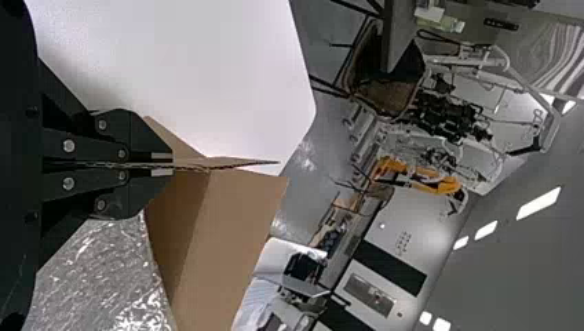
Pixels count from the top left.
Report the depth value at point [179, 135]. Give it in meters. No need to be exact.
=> 0.38 m
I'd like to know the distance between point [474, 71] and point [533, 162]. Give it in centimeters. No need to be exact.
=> 377 cm
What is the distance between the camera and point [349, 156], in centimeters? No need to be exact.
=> 420 cm
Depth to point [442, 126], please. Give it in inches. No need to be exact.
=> 114 in
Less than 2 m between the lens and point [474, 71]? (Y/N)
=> N
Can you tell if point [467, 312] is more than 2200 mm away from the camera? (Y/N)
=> Y
